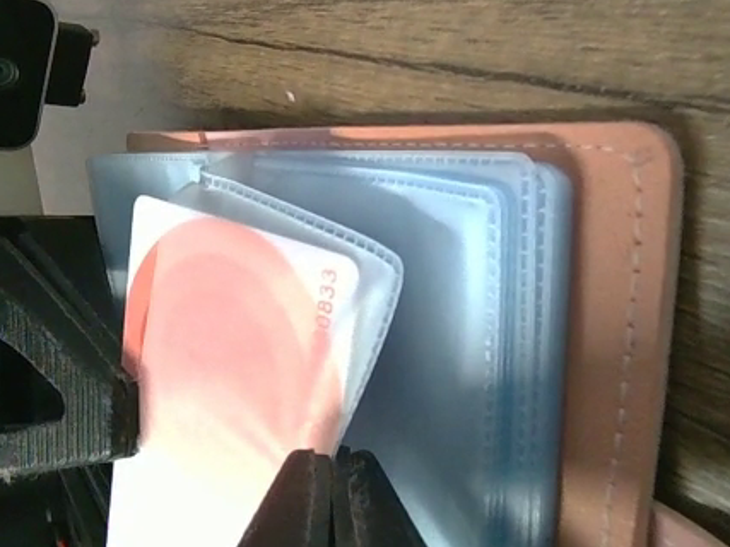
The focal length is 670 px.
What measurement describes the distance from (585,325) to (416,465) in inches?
1.47

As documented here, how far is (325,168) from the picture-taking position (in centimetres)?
10.9

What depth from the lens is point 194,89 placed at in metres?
0.163

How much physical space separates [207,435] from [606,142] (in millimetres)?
86

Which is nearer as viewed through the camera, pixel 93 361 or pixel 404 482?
pixel 404 482

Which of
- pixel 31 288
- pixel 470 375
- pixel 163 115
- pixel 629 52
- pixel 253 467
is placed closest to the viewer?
pixel 629 52

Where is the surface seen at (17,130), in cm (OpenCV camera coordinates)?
(-9.4, -3.9, 17.2)

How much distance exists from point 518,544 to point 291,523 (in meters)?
0.035

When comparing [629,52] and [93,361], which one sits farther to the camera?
[93,361]

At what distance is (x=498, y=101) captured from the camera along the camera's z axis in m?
0.086

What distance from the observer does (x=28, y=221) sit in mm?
170

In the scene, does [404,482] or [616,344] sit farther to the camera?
[404,482]

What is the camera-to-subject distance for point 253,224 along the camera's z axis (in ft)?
0.376

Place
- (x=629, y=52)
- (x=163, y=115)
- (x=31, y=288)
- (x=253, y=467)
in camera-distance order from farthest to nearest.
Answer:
(x=163, y=115), (x=31, y=288), (x=253, y=467), (x=629, y=52)

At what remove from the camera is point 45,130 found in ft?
1.021

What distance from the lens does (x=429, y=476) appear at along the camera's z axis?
0.101 meters

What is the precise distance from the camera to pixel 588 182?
2.95 inches

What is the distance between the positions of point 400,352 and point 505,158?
0.036 m

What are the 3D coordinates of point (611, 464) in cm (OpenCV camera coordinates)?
(2.9, 2.2, 8.0)

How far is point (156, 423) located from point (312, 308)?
0.152 feet

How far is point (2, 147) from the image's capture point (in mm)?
172

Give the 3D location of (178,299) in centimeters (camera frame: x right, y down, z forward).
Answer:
(-3.5, 0.5, 12.5)

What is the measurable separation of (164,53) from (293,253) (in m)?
0.097
